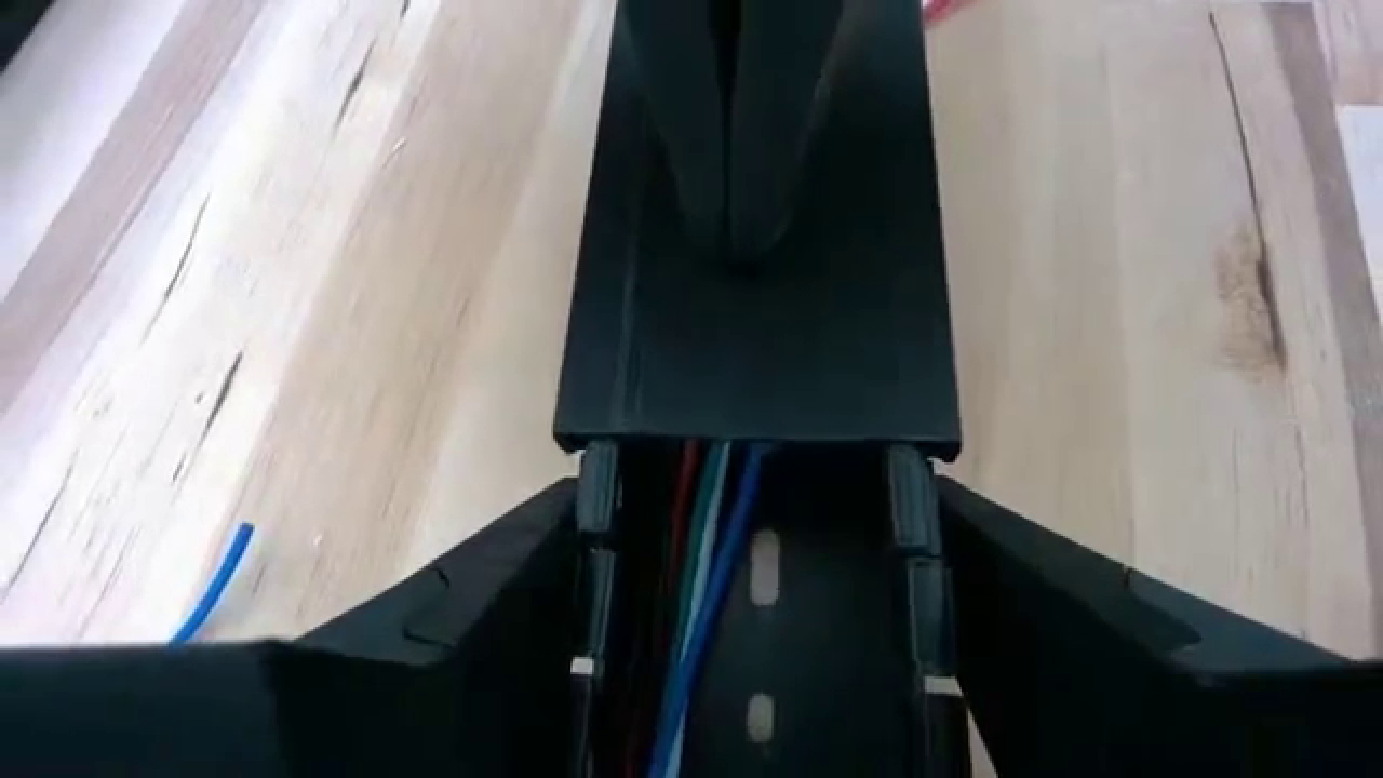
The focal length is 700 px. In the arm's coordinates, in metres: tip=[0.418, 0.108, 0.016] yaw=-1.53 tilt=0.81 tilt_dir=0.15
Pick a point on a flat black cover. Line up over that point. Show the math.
Flat black cover: pixel (759, 282)
Spot straight below the gripper: (762, 518)
Error right in the image ≈ 0.002 m
Error up in the image ≈ 0.026 m
Image right, in the arm's axes = (cos(yaw), sin(yaw)) = (cos(-1.53), sin(-1.53)) = (0.041, -0.999)
Image up, in the arm's axes = (-sin(yaw), cos(yaw)) = (0.999, 0.041)
Move = error right * image right + error up * image up = 0.002 * (0.041, -0.999) + 0.026 * (0.999, 0.041) = (0.026, -0.001) m
Target = tip + move = (0.418, 0.108) + (0.026, -0.001) = (0.444, 0.107) m
Distance to move = sqrt(0.026^2 + (-0.001)^2) = 0.026 m
Lined up to begin with (within 0.02 m)? 0.026 >= 0.02, so no
